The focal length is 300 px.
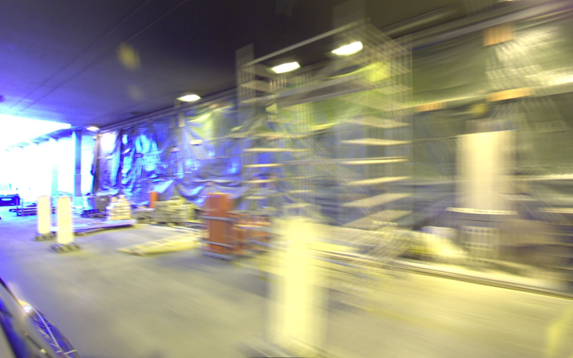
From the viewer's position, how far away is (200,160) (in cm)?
1088

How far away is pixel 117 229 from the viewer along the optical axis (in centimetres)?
1008

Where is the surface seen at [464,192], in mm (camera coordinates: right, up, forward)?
(3411, -271, 5555)

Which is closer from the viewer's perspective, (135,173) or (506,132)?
(506,132)

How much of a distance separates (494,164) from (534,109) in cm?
106

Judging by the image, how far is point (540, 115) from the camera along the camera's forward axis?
4994mm

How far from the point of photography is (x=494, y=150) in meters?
5.26

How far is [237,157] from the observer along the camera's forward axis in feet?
31.7

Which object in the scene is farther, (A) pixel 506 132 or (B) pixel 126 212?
(B) pixel 126 212

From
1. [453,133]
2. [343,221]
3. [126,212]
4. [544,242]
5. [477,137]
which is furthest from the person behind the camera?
[126,212]

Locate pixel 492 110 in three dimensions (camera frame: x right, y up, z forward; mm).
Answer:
(3790, 1173, 5350)

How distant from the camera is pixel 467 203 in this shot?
5.51 meters

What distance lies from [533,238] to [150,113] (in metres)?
13.4

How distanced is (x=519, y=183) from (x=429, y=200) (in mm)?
1459

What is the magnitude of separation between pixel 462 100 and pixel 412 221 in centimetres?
246

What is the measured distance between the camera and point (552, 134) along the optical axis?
4.89m

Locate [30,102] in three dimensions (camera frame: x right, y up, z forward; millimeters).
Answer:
(-9298, 2707, 11003)

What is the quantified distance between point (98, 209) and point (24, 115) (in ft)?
16.3

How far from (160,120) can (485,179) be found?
12.1m

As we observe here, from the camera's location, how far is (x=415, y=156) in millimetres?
6276

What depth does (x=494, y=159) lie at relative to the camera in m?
5.24

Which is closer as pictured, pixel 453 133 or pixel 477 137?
pixel 477 137

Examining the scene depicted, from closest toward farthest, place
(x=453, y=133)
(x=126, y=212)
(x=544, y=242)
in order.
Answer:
(x=544, y=242) < (x=453, y=133) < (x=126, y=212)
